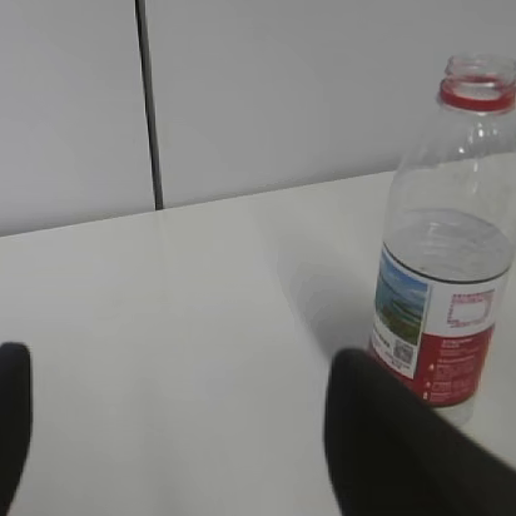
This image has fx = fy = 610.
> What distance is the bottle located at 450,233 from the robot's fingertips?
211 mm
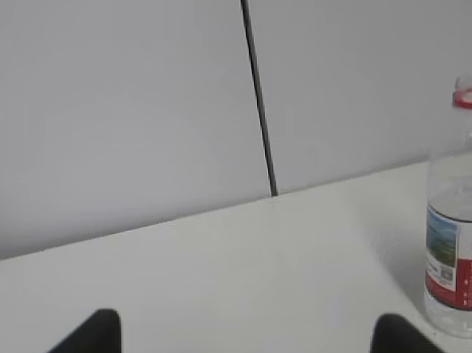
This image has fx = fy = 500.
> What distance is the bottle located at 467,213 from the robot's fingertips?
287 mm
